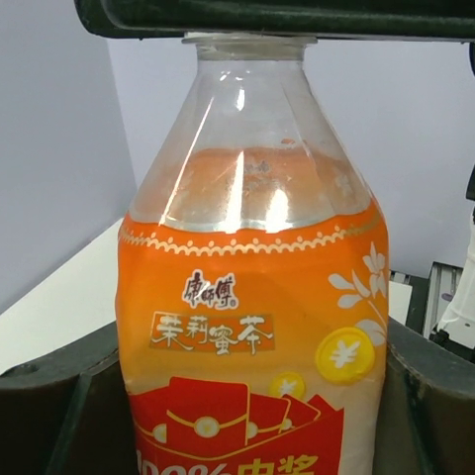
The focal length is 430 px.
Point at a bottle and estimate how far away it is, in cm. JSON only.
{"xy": [253, 301], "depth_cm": 8.0}
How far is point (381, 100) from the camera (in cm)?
76.3
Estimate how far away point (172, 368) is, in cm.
7.6
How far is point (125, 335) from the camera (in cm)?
8.5
